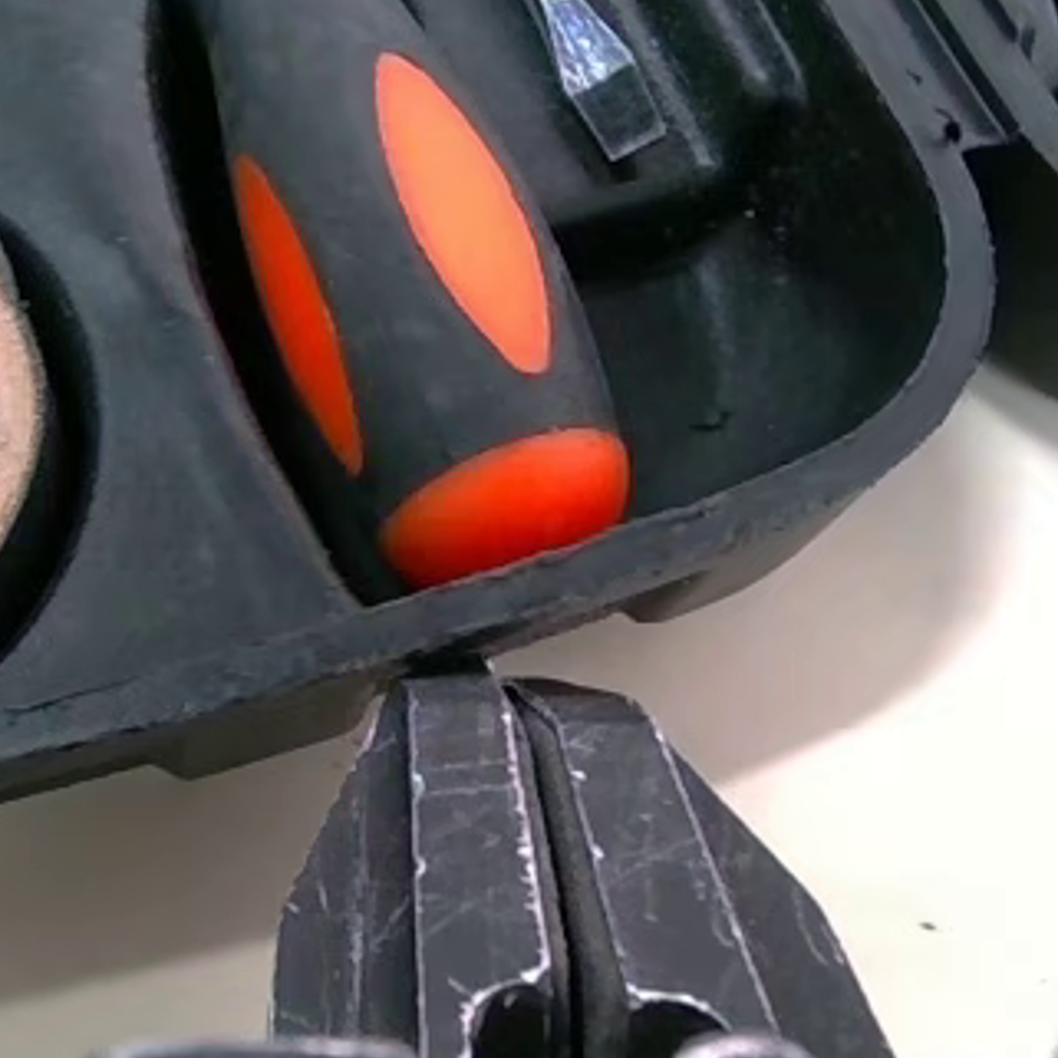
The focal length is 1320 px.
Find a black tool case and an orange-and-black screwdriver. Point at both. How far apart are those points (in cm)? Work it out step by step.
Black tool case: at (868, 173), depth ≈ 12.3 cm
Orange-and-black screwdriver: at (413, 288), depth ≈ 11.2 cm
Difference across the image ≈ 4.5 cm
Depth difference = 12.3 − 11.2 = 1.1 cm
Total distance = √(difference across the image² + depth difference²) = √(4.5² + 1.1²) = 4.6 cm
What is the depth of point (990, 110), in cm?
12.3
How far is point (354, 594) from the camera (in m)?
0.11
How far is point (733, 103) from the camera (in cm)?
13.1
